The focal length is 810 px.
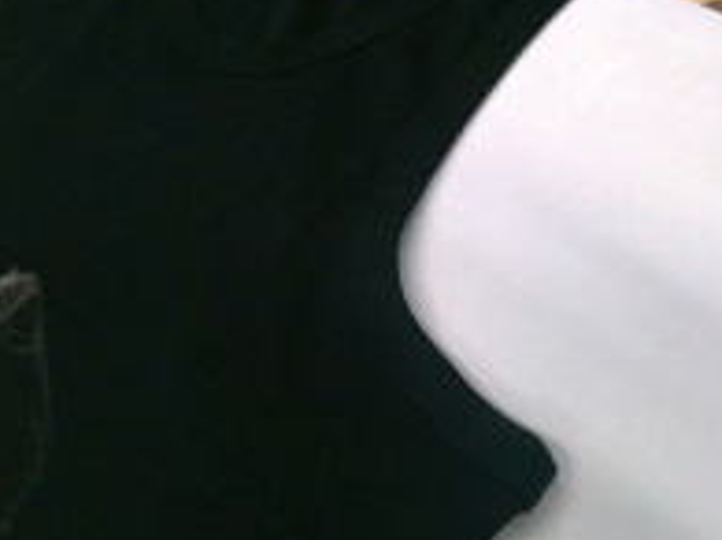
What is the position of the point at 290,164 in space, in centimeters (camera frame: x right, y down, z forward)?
(-2.4, -3.6, 27.2)

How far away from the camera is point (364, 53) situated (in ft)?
0.964

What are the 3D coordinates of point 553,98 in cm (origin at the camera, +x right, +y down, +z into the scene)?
(6.7, -6.0, 27.7)

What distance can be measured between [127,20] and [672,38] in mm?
210

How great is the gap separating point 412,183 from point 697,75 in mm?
106

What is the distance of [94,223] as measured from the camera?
0.273m

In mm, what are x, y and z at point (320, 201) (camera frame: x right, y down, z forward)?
(-13, -22, 262)

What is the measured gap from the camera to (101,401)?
240 mm

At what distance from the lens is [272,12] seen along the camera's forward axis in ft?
1.030

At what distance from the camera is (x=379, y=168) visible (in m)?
0.266

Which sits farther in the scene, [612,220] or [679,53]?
[679,53]

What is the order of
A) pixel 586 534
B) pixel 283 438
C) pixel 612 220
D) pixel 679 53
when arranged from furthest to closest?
pixel 679 53
pixel 612 220
pixel 283 438
pixel 586 534

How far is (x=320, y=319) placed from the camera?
0.242 meters

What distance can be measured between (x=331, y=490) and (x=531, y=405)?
0.060 meters

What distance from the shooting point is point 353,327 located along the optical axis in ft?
0.785

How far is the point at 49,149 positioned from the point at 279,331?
0.395 feet

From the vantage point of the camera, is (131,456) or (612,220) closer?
(131,456)

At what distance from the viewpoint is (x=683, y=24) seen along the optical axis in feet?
0.939

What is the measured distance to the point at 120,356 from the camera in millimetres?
246

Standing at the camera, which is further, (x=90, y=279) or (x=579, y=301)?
(x=90, y=279)

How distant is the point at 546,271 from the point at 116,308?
5.29 inches

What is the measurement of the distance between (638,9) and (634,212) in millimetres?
90

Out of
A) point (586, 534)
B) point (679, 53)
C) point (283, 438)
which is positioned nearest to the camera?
point (586, 534)
